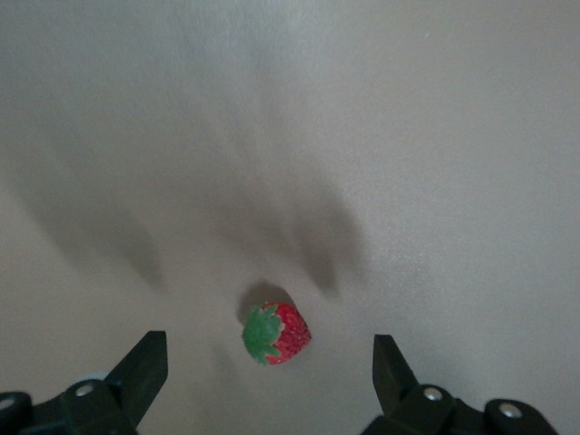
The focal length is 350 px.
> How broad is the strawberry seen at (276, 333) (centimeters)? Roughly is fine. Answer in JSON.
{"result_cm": 3}
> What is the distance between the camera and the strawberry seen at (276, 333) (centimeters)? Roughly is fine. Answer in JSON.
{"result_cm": 17}
